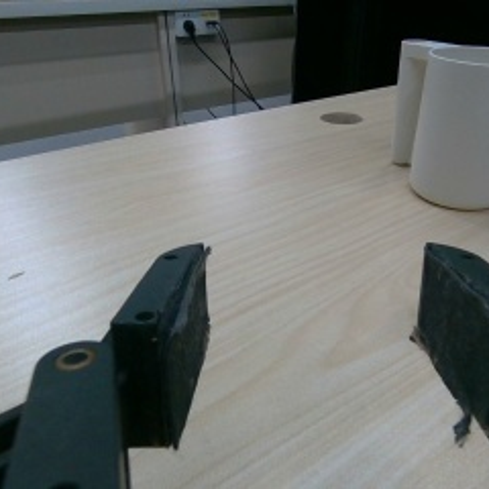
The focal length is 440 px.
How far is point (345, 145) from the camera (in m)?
0.42
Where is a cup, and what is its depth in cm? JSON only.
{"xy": [469, 86], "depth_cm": 26.3}
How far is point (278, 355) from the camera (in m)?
0.19
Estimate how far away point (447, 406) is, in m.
0.17
